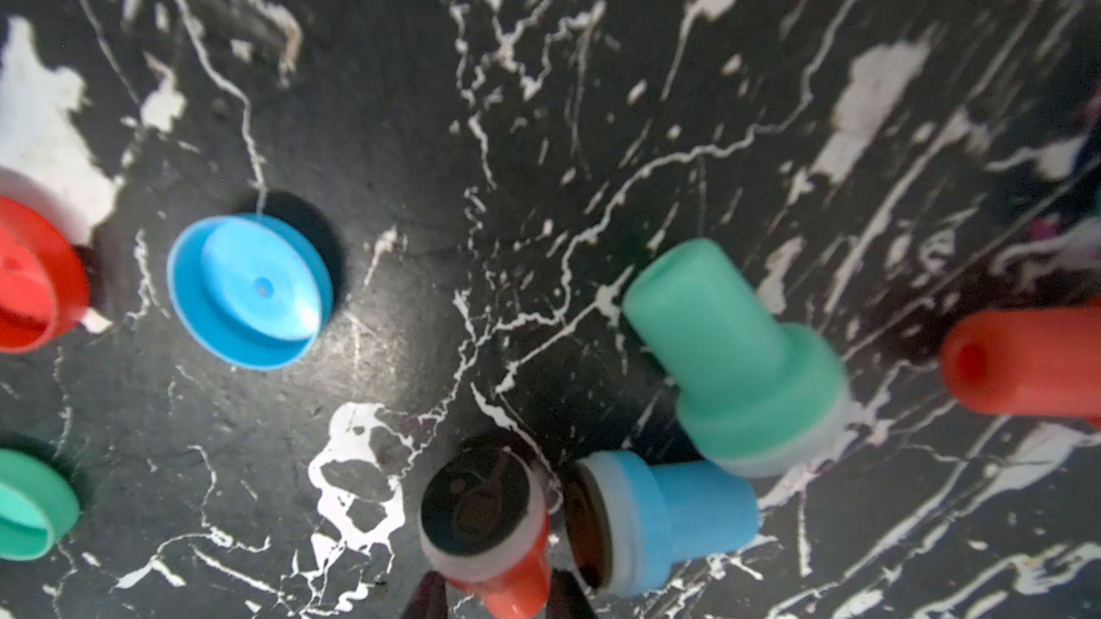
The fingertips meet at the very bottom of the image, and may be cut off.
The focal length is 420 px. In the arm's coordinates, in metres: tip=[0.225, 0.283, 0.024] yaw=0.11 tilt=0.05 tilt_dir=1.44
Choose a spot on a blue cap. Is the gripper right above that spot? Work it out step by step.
Blue cap: at (252, 290)
Going straight down, the gripper lands at: (503, 593)
Error right in the image ≈ -0.047 m
Error up in the image ≈ 0.063 m
Image right, in the arm's axes = (cos(yaw), sin(yaw)) = (cos(0.11), sin(0.11)) = (0.994, 0.110)
Image up, in the arm's axes = (-sin(yaw), cos(yaw)) = (-0.110, 0.994)
Move = error right · image right + error up · image up = -0.047 · (0.994, 0.110) + 0.063 · (-0.110, 0.994) = (-0.054, 0.057) m
Goal = tip + move = (0.225, 0.283) + (-0.054, 0.057) = (0.171, 0.340) m
Length of the move = √((-0.054)² + 0.057²) = 0.079 m
Lined up (within 0.02 m)? 0.079 ≥ 0.02, so no
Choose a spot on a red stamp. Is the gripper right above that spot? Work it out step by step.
Red stamp: at (483, 538)
Going straight down, the gripper lands at: (503, 593)
Error right in the image ≈ -0.004 m
Error up in the image ≈ 0.024 m
Image right, in the arm's axes = (cos(yaw), sin(yaw)) = (cos(0.11), sin(0.11)) = (0.994, 0.110)
Image up, in the arm's axes = (-sin(yaw), cos(yaw)) = (-0.110, 0.994)
Move = error right · image right + error up · image up = -0.004 · (0.994, 0.110) + 0.024 · (-0.110, 0.994) = (-0.007, 0.023) m
Goal = tip + move = (0.225, 0.283) + (-0.007, 0.023) = (0.218, 0.306) m
Length of the move = √((-0.007)² + 0.023²) = 0.024 m
Lined up (within 0.02 m)? 0.024 ≥ 0.02, so no
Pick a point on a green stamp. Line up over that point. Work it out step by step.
Green stamp: at (734, 358)
Going straight down, the gripper lands at: (503, 593)
Error right in the image ≈ 0.036 m
Error up in the image ≈ 0.056 m
Image right, in the arm's axes = (cos(yaw), sin(yaw)) = (cos(0.11), sin(0.11)) = (0.994, 0.110)
Image up, in the arm's axes = (-sin(yaw), cos(yaw)) = (-0.110, 0.994)
Move = error right · image right + error up · image up = 0.036 · (0.994, 0.110) + 0.056 · (-0.110, 0.994) = (0.030, 0.060) m
Goal = tip + move = (0.225, 0.283) + (0.030, 0.060) = (0.255, 0.343) m
Length of the move = √(0.030² + 0.060²) = 0.067 m
Lined up before the move (within 0.02 m)? 0.067 ≥ 0.02, so no
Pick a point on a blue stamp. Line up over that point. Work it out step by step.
Blue stamp: at (665, 520)
Going straight down, the gripper lands at: (503, 593)
Error right in the image ≈ 0.030 m
Error up in the image ≈ 0.026 m
Image right, in the arm's axes = (cos(yaw), sin(yaw)) = (cos(0.11), sin(0.11)) = (0.994, 0.110)
Image up, in the arm's axes = (-sin(yaw), cos(yaw)) = (-0.110, 0.994)
Move = error right · image right + error up · image up = 0.030 · (0.994, 0.110) + 0.026 · (-0.110, 0.994) = (0.027, 0.029) m
Goal = tip + move = (0.225, 0.283) + (0.027, 0.029) = (0.252, 0.312) m
Length of the move = √(0.027² + 0.029²) = 0.040 m
Lined up before the move (within 0.02 m)? 0.040 ≥ 0.02, so no
